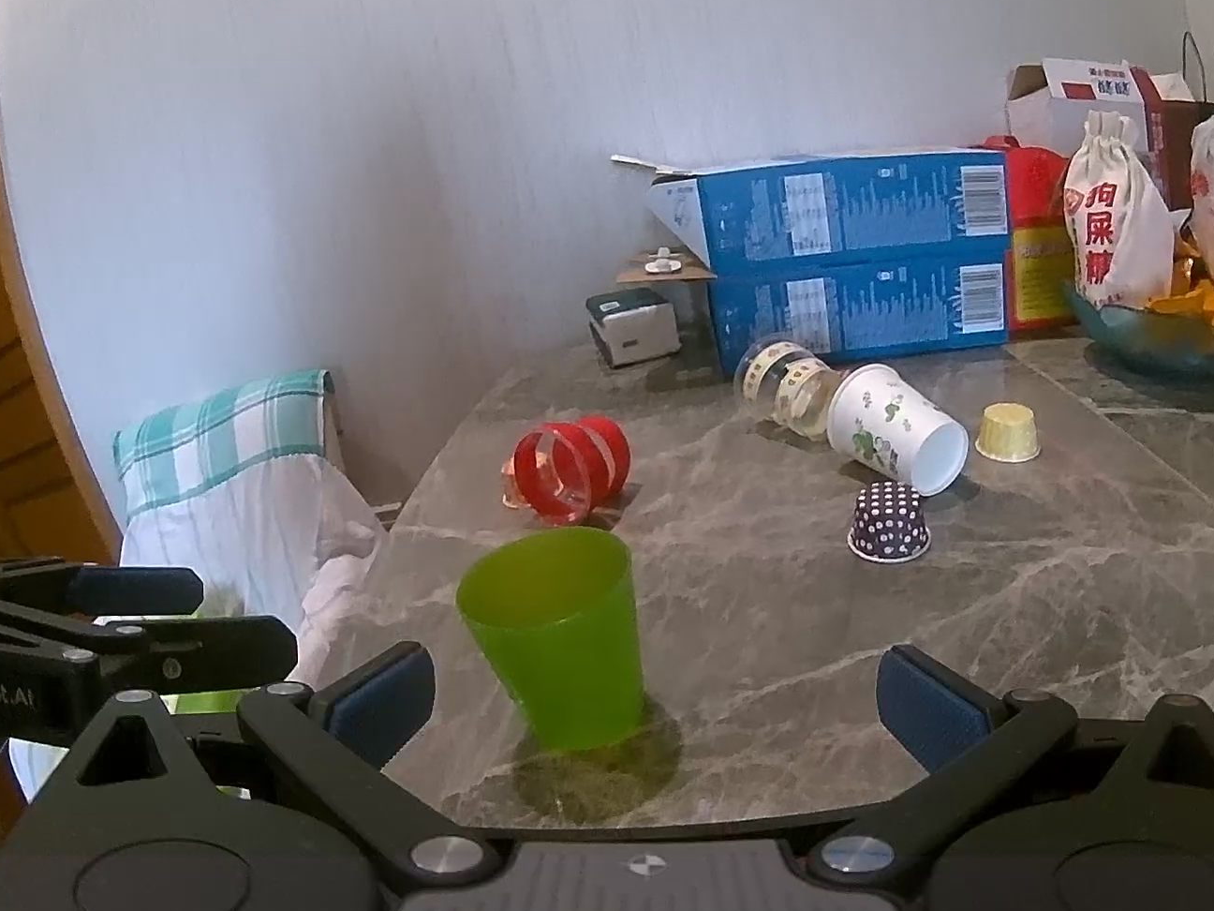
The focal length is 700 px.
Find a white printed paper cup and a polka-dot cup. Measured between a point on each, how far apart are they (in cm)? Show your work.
White printed paper cup: pixel (886, 427), depth ≈ 41.9 cm
Polka-dot cup: pixel (891, 532), depth ≈ 36.8 cm
Difference in the image plane ≈ 6.3 cm
Depth difference = 41.9 - 36.8 = 5.1 cm
Distance = √(difference in the image plane² + depth difference²) = √(6.3² + 5.1²) = 8.1 cm
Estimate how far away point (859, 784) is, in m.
0.247
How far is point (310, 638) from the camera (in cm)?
74.4
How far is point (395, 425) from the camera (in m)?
0.973
